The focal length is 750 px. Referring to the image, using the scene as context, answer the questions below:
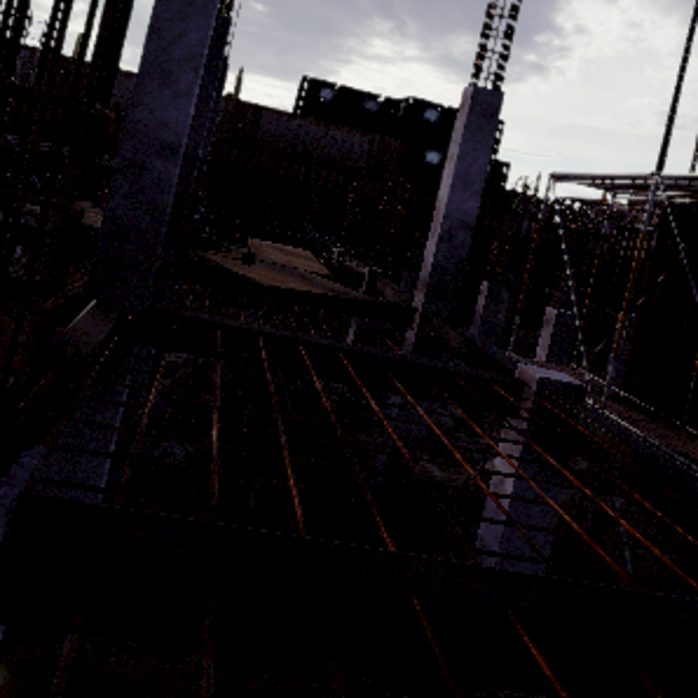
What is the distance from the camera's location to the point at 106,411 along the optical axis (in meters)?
7.97

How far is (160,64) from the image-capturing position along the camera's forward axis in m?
7.22

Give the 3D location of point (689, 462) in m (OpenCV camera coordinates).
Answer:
(4.46, 1.35, 10.38)

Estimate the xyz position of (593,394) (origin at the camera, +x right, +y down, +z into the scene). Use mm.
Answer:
(4413, 655, 14033)

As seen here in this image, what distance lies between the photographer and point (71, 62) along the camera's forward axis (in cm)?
3576

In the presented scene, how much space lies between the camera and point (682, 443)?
11737 millimetres

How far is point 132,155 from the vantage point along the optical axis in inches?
291

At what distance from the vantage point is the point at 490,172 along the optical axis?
133 feet

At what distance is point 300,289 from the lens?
1223 centimetres

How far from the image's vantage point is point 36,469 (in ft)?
11.2

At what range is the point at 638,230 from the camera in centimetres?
2981
